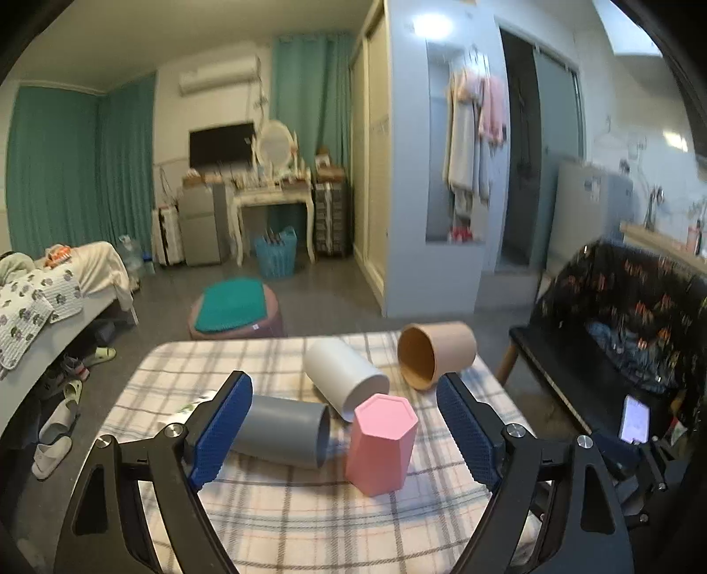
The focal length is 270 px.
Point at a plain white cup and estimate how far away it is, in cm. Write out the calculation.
Position in the image: (344, 377)
Endpoints: (321, 393), (363, 358)
Size in pixels = sqrt((363 - 321)^2 + (393 - 358)^2) = 55 px
Real size: about 6.4 cm
Depth = focal length * real size / size in pixels = 270 * 6.4 / 55 = 31.4 cm
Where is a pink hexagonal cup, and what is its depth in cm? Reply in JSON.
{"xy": [384, 431], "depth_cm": 18.8}
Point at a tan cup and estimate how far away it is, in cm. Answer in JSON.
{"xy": [445, 343], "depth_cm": 32.3}
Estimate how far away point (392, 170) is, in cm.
117.8
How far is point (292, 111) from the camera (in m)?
2.19
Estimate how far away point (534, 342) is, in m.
0.54
